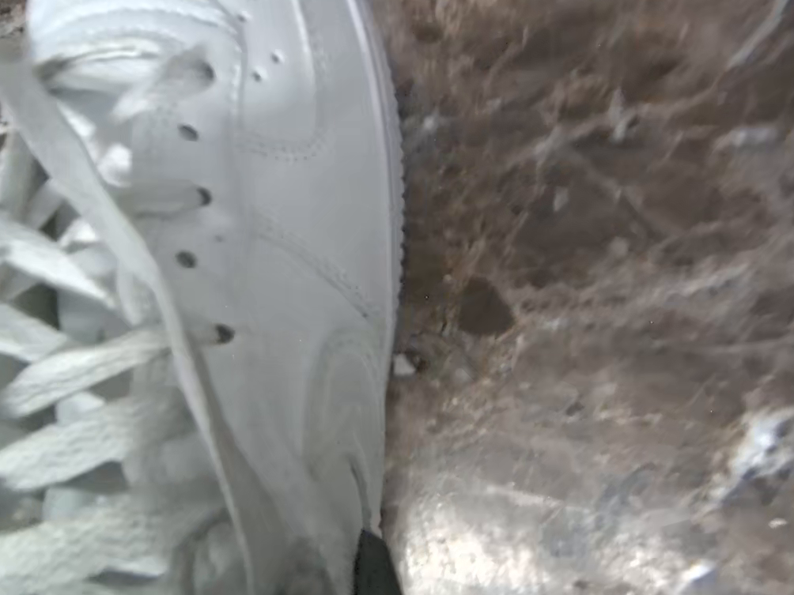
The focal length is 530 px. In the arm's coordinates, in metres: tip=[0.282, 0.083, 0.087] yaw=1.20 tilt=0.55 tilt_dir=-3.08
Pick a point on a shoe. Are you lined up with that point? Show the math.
Shoe: pixel (126, 463)
Going straight down, the gripper lands at: (390, 438)
Offset right in the picture ≈ -0.023 m
Offset up in the picture ≈ 0.023 m (as if seen from straight overhead; perspective puts the point's pixel below the landing spot)
Picture right, in the arm's axes = (cos(yaw), sin(yaw)) = (cos(1.20), sin(1.20)) = (0.362, 0.932)
Picture up, in the arm's axes = (-sin(yaw), cos(yaw)) = (-0.932, 0.362)
Move = offset right × picture right + offset up × picture up = -0.023 × (0.362, 0.932) + 0.023 × (-0.932, 0.362) = (-0.030, -0.013) m
New position = tip + move = (0.282, 0.083) + (-0.030, -0.013) = (0.252, 0.070) m
Distance to move = √((-0.030)² + (-0.013)²) = 0.033 m
Lined up (within 0.02 m)? 0.033 ≥ 0.02, so no
